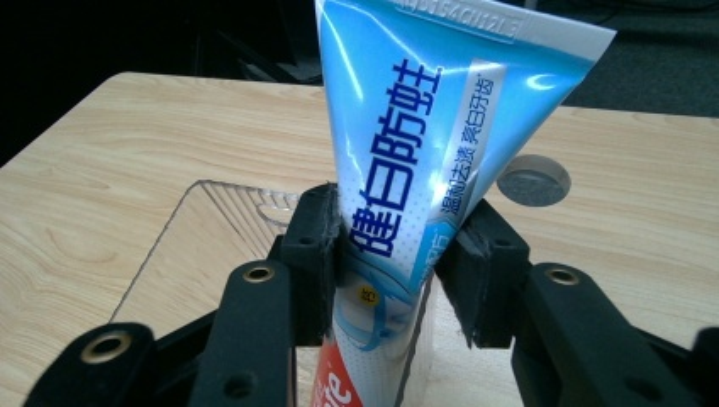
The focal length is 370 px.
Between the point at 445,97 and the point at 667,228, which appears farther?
the point at 667,228

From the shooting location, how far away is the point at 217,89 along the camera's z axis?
1.401ft

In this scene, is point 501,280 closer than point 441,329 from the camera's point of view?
Yes

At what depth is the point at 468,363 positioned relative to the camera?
20.1 centimetres

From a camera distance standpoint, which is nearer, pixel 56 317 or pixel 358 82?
pixel 358 82

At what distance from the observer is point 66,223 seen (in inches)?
13.29

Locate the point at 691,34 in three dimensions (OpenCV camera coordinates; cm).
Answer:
(112.3, -57.0, 124.2)

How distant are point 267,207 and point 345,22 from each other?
105mm

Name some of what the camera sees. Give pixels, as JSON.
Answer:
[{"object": "round grey cable hole cover", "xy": [533, 180]}]

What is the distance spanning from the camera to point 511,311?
0.075 metres

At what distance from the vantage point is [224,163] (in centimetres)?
34.5

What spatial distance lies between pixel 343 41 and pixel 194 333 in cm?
5.9

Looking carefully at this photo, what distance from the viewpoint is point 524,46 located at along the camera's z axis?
2.46 inches

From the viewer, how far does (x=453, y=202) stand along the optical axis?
7.0cm

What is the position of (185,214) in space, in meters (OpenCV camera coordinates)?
(-0.075, 0.005, 0.158)

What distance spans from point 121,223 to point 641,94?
4.516 feet

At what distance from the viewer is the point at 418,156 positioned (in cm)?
6.9

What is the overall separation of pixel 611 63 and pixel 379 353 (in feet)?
4.928
